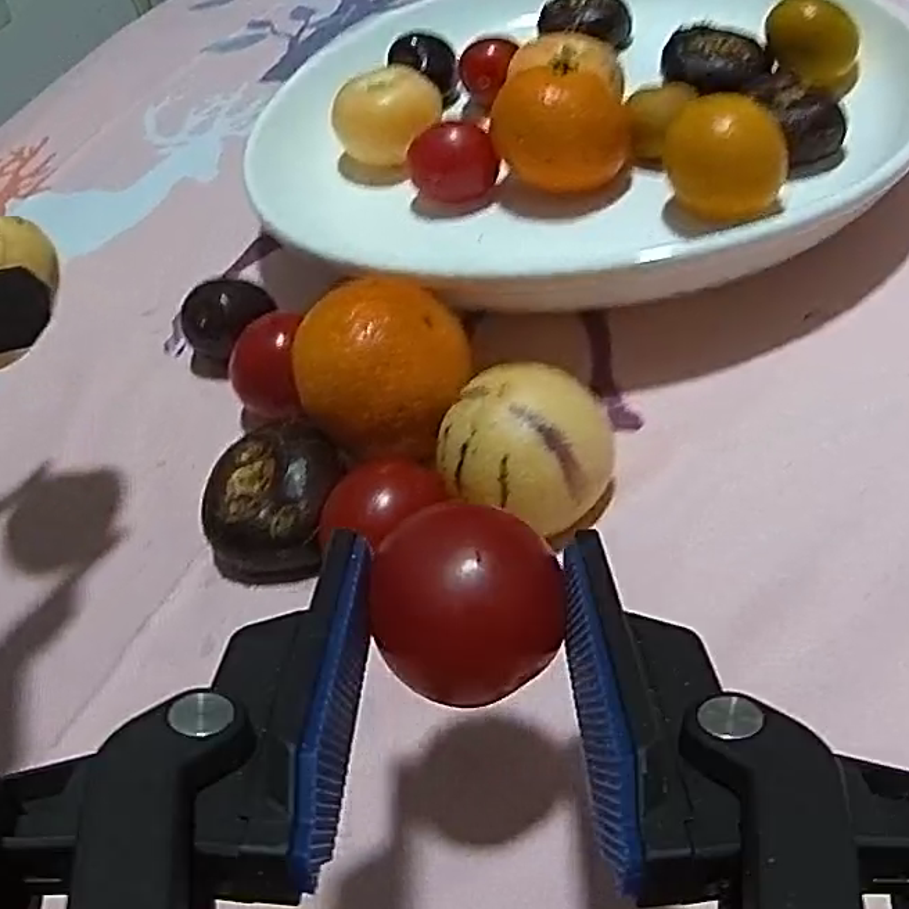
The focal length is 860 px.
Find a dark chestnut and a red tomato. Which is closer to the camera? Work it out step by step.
Dark chestnut: at (270, 499), depth ≈ 19.6 cm
Red tomato: at (467, 603), depth ≈ 10.9 cm
Compare the depths: 10.9 < 19.6
Answer: red tomato
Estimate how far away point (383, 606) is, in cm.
11.4
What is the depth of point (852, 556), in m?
0.168
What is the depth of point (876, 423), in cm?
19.2
